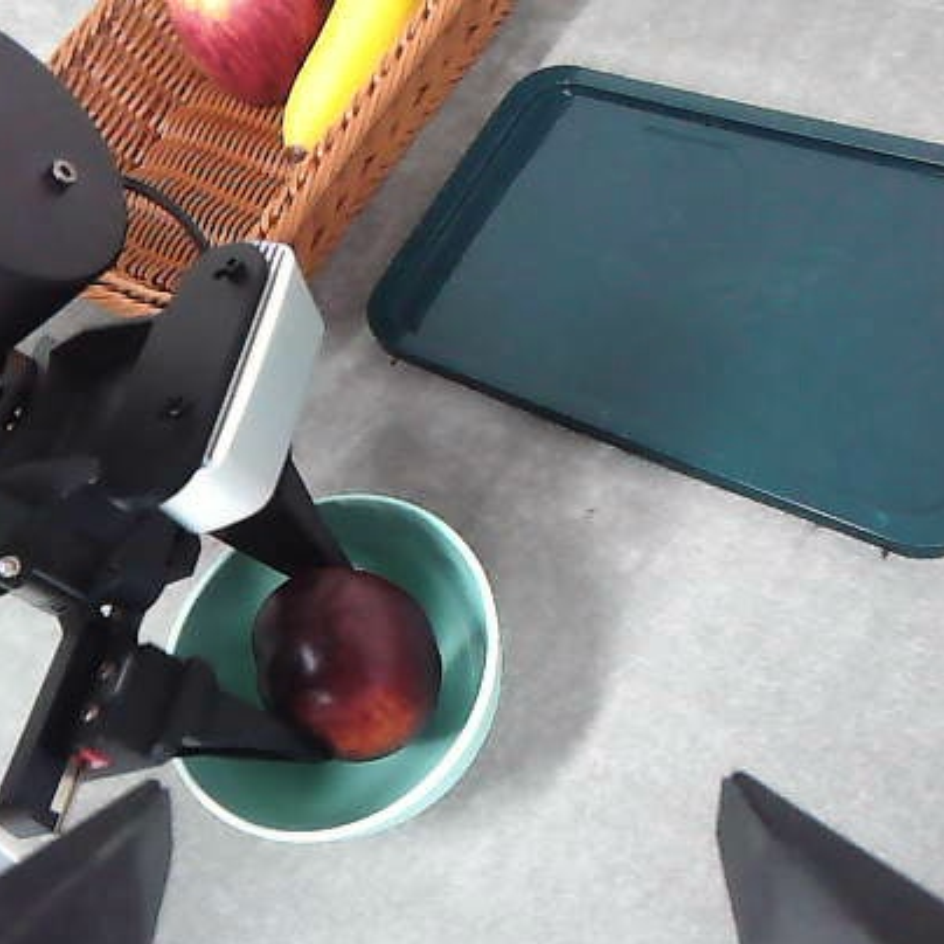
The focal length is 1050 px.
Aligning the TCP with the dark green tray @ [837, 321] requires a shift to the right.
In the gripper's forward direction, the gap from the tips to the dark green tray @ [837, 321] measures 29.6 centimetres.
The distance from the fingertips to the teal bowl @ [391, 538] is 24.2 centimetres.
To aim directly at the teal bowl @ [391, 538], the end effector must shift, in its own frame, down.
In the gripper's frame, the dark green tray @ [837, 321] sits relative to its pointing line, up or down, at 1.1 centimetres up.
